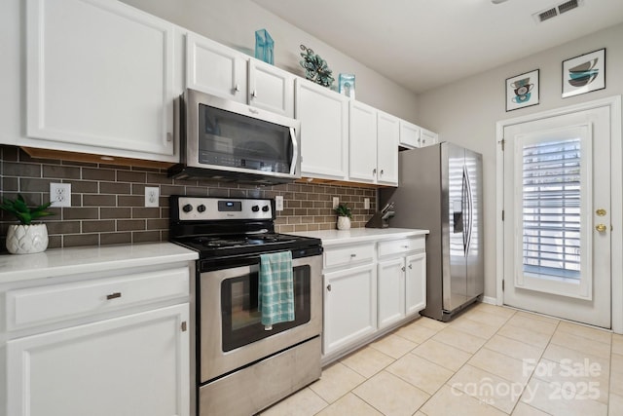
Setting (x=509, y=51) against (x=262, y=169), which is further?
(x=509, y=51)

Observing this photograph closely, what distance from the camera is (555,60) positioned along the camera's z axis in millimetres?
2752

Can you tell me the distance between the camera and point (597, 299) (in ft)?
8.33

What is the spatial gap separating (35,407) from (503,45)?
13.5ft

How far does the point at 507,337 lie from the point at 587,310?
0.98 m

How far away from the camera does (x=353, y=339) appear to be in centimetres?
201

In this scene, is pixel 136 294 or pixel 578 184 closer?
pixel 136 294

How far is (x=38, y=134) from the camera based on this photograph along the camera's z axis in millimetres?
1149

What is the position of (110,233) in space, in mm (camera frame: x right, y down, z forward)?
(-1141, 144, 1536)

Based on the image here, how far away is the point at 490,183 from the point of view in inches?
125

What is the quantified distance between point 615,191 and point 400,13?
2.48 m

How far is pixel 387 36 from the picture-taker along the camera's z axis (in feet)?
8.51

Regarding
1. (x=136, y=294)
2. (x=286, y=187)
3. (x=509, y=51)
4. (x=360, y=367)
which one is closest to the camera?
(x=136, y=294)

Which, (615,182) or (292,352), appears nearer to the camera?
(292,352)

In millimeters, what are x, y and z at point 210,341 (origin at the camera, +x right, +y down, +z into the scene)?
(-480, 636, 1290)

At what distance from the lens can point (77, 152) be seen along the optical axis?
49.9 inches

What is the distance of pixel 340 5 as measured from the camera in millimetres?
2188

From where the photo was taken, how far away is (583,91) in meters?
2.60

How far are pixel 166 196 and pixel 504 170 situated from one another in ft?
11.2

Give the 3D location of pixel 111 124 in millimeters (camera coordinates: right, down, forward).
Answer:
(-971, -406, 1313)

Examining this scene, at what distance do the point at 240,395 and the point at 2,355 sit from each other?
95 cm

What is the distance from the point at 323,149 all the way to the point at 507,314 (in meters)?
2.63

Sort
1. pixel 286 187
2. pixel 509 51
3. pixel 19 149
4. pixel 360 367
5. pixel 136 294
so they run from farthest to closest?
pixel 509 51, pixel 286 187, pixel 360 367, pixel 19 149, pixel 136 294
